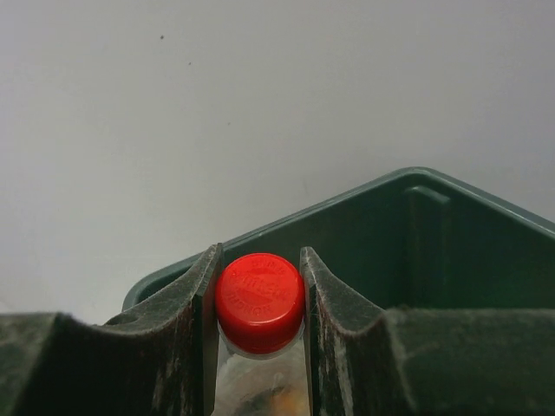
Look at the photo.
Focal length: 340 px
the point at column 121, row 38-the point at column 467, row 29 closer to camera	point at column 467, row 29
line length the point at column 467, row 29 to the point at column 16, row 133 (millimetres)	479
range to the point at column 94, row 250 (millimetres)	504
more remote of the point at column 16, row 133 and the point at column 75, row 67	point at column 16, row 133
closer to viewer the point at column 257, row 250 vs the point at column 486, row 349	point at column 486, row 349
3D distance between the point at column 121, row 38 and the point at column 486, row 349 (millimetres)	358
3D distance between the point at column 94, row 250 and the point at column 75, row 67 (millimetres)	277
